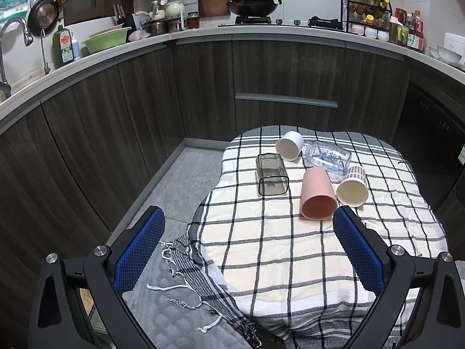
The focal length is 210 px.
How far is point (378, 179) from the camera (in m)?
0.478
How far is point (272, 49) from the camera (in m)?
0.963
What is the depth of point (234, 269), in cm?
30.8
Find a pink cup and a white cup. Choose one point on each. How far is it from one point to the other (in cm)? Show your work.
Pink cup: pixel (318, 199), depth ≈ 39.0 cm
White cup: pixel (288, 146), depth ≈ 54.0 cm
Gap across the image ≈ 11.4 cm
Depth gap = 54.0 - 39.0 = 15.0 cm
Straight-line distance = √(gap across the image² + depth gap²) = √(11.4² + 15.0²) = 18.8 cm
